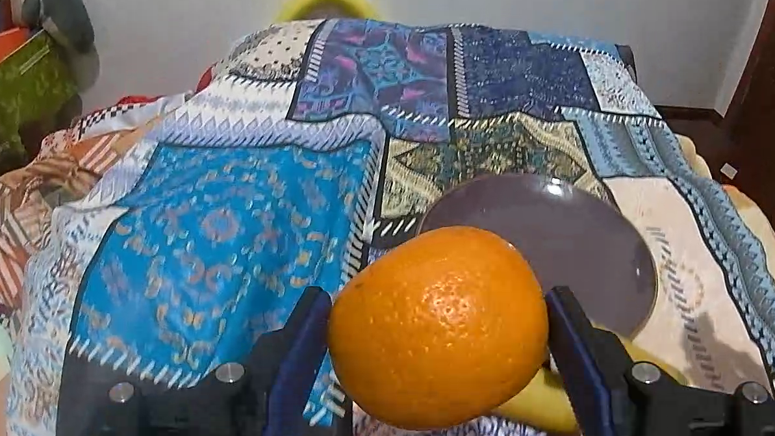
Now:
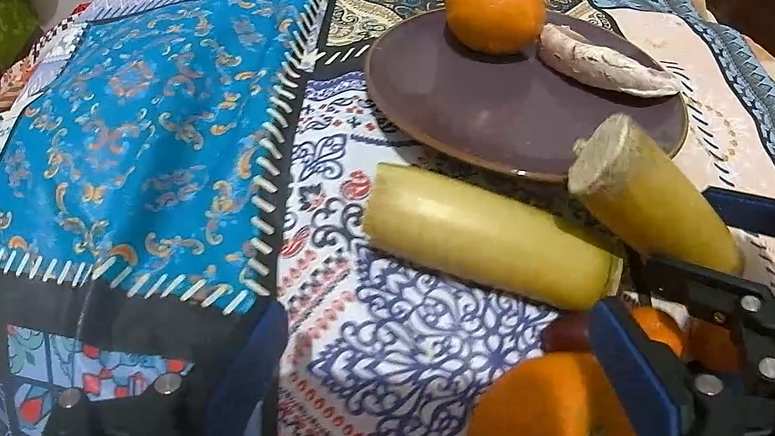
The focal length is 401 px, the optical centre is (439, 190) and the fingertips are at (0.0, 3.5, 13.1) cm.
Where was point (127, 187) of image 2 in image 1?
[225, 321]
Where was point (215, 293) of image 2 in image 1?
[302, 409]
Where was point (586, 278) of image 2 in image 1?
[566, 412]
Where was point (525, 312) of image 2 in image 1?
[525, 431]
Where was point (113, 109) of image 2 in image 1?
[207, 250]
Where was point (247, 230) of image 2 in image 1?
[325, 365]
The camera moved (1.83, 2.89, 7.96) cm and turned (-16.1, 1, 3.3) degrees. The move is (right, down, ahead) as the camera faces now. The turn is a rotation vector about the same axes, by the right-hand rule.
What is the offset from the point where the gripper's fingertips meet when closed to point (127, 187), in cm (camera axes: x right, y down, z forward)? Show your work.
Match in image 1: (225, 321)
Lens distortion: too large to triangulate
Depth ~ 15.1 cm
Right of the camera ~ -15.2 cm
Down from the camera ~ -0.1 cm
From the fingertips = (right, down, depth) - fingertips = (-15.2, -0.1, 15.1) - (0.0, 3.5, 13.1) = (-15.2, -3.6, 2.0) cm
Is that point where the fingertips would close? no
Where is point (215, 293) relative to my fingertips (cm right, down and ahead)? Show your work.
Match in image 1: (302, 409)
Lens distortion: too large to triangulate
Depth ~ 15.1 cm
Right of the camera ~ -9.8 cm
Down from the camera ~ 4.5 cm
From the fingertips = (right, down, depth) - fingertips = (-9.8, 4.5, 15.1) - (0.0, 3.5, 13.1) = (-9.8, 1.0, 2.0) cm
Is that point where the fingertips would close? no
